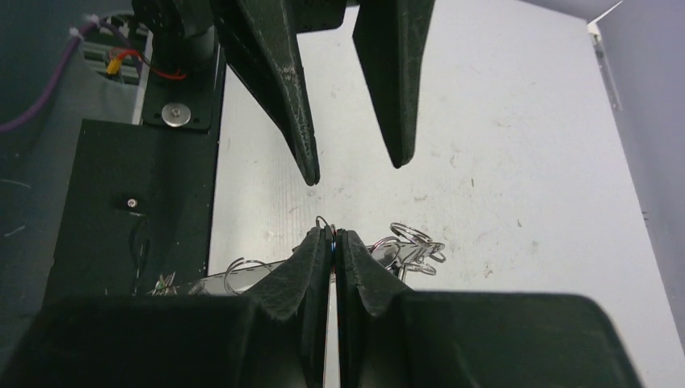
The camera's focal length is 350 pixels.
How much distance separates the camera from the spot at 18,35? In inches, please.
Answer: 14.3 in
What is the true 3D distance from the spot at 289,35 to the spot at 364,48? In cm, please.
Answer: 5.2 cm
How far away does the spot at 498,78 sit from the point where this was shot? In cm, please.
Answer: 58.8 cm
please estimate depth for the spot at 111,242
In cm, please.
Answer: 33.1 cm
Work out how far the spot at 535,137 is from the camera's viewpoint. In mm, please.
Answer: 573 mm
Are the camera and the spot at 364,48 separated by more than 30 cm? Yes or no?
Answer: no
